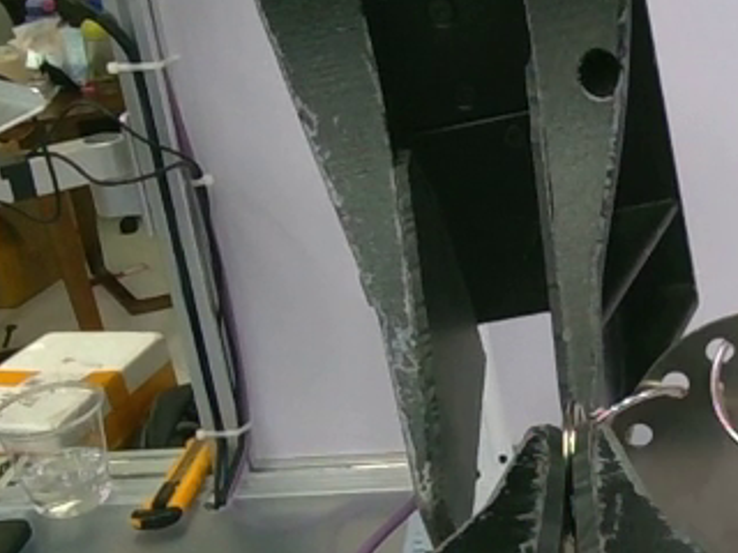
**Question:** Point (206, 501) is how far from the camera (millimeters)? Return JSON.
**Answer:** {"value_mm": 885}

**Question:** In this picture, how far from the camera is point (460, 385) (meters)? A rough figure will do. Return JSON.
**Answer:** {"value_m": 0.20}

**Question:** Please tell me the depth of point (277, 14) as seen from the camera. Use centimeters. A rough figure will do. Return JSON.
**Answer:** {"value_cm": 20}

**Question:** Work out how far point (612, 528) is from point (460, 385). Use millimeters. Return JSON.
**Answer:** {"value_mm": 104}

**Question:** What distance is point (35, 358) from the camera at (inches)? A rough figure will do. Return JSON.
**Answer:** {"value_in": 60}

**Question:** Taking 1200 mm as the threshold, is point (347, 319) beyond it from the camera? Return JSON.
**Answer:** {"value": false}

